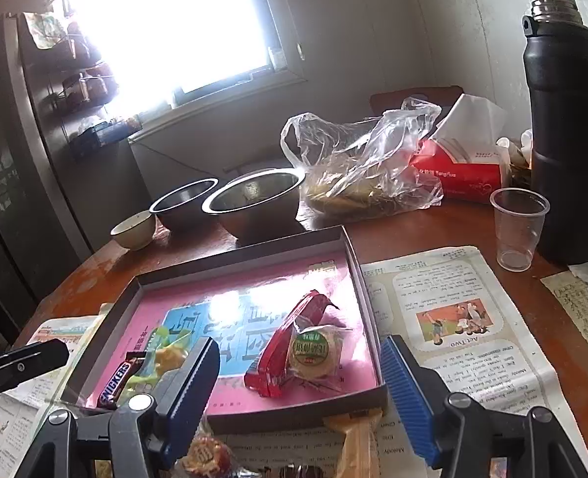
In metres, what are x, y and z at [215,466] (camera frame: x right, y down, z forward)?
(-0.045, 0.126, 0.130)

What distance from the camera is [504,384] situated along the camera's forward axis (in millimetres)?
161

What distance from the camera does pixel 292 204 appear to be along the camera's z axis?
45.4 centimetres

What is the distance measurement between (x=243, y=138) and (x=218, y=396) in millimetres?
1301

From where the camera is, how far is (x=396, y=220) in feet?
1.370

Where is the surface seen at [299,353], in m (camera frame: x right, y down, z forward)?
(0.004, 0.082, 0.207)

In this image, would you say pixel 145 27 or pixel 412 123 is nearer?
pixel 412 123

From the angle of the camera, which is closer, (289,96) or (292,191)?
(292,191)

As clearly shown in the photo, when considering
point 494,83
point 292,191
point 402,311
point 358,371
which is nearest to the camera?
point 358,371

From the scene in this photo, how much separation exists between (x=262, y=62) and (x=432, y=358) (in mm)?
1450

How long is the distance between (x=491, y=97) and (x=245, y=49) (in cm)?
109.5

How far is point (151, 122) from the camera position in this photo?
1287 millimetres

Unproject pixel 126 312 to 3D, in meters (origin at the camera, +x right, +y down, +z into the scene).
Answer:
(-0.223, 0.094, 0.349)

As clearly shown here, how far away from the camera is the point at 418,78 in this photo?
3.973 feet

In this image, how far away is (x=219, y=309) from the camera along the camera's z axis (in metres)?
0.323

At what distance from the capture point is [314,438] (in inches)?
6.96

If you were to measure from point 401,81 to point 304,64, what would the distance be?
0.458 metres

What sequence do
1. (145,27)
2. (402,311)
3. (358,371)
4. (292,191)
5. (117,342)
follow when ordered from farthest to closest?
(145,27), (292,191), (117,342), (402,311), (358,371)

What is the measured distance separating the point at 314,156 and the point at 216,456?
0.405 meters

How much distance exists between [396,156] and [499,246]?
15.4 cm

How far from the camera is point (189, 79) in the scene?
1307 mm

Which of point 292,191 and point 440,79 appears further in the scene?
point 440,79

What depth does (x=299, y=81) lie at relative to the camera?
1.236 m
